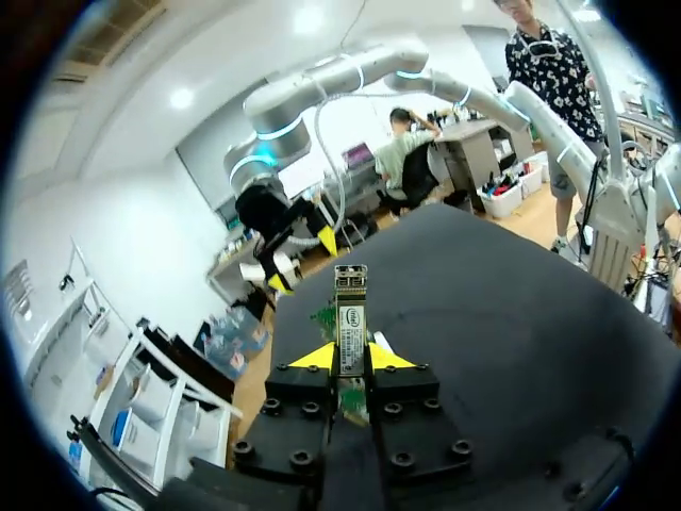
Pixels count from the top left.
Q1. what depth is point (427, 77) at
Tell me briefly.
A1. 0.43 m.

Q2. Not the pixel distance, the real one: how far is point (198, 345) from point (369, 149)? Tell me briefly.
A2. Approximately 3.01 m.

Q3. Note to self: check how much farther point (198, 345) is from the camera than point (501, 199). Answer in a sentence.
A3. It's 0.28 m farther away.

